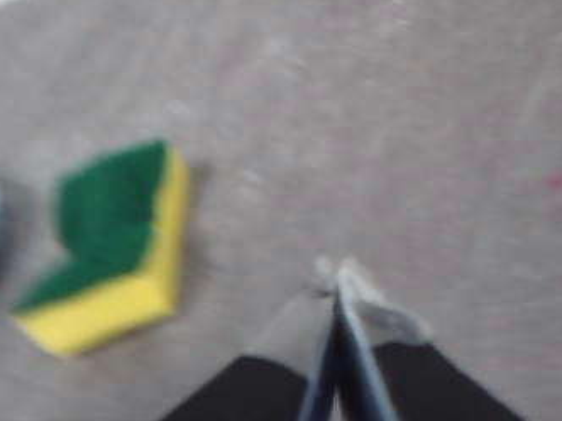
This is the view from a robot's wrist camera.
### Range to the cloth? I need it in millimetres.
The cloth is at a depth of 338mm.

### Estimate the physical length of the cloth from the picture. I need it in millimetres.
The physical length of the cloth comes to roughly 110mm.

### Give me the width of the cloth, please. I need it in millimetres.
Edge to edge, the cloth spans 64mm.

